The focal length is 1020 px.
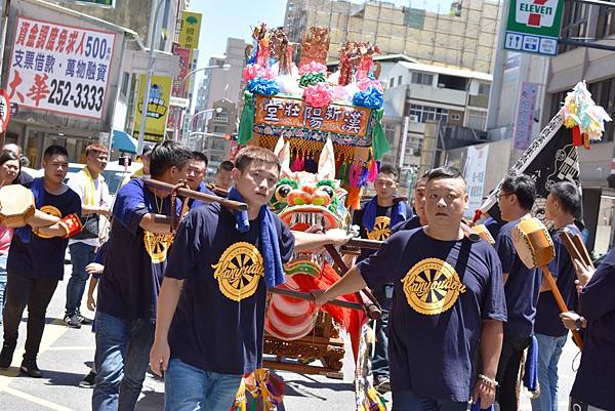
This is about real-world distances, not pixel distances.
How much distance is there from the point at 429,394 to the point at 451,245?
695mm

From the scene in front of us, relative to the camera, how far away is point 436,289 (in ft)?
15.5

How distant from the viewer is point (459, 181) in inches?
194

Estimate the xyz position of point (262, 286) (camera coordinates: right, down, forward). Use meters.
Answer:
(-0.22, 0.40, 5.07)

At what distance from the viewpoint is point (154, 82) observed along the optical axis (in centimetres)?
4594

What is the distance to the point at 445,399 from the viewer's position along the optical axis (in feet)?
15.3

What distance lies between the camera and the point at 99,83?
1017 inches

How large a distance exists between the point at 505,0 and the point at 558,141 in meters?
34.5

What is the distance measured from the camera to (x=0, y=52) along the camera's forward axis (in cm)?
1862

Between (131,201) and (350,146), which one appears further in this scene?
(350,146)

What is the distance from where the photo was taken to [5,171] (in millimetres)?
8633

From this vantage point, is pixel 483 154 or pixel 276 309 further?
pixel 483 154

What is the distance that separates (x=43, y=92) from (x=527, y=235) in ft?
71.7

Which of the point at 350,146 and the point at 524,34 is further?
the point at 524,34

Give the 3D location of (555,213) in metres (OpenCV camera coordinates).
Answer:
(1.79, 0.06, 7.40)

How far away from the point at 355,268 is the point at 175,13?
68.2m

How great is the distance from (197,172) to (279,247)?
10.3 feet

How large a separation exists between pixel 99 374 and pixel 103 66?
819 inches

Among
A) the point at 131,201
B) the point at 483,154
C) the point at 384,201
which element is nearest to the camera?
the point at 131,201

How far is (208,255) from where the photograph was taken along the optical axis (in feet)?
16.1

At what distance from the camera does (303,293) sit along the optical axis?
5781 mm

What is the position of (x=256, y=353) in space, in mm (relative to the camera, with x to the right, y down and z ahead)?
(-250, 727, 5047)

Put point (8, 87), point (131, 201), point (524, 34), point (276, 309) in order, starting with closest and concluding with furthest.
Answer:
point (131, 201) → point (276, 309) → point (524, 34) → point (8, 87)
